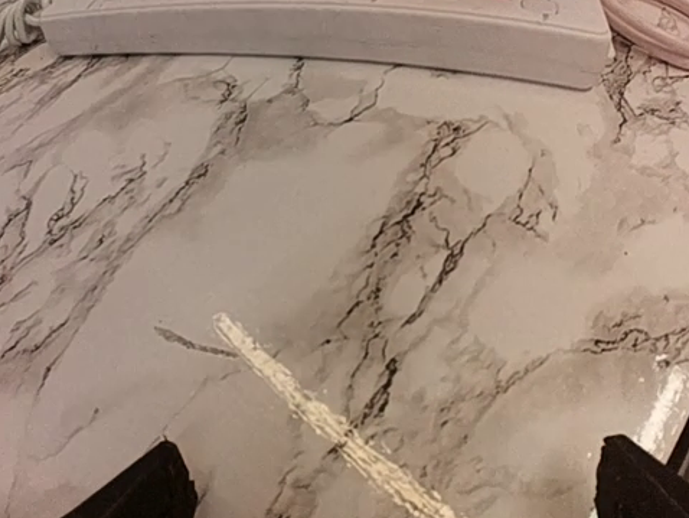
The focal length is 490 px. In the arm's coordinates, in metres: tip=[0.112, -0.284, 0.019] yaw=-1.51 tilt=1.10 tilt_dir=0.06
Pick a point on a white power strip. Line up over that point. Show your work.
White power strip: pixel (310, 0)
Spot straight below the gripper: (393, 483)
Gap right in the image ≈ -0.032 m
Gap up in the image ≈ 0.176 m
Image right, in the arm's axes = (cos(yaw), sin(yaw)) = (cos(-1.51), sin(-1.51)) = (0.061, -0.998)
Image up, in the arm's axes = (-sin(yaw), cos(yaw)) = (0.998, 0.061)
Move = gap right × image right + gap up × image up = -0.032 × (0.061, -0.998) + 0.176 × (0.998, 0.061) = (0.174, 0.043) m
Target = tip + move = (0.112, -0.284) + (0.174, 0.043) = (0.286, -0.241) m
Distance to move = √(0.174² + 0.043²) = 0.179 m
Lined up before moving (within 0.02 m)? 0.179 ≥ 0.02, so no
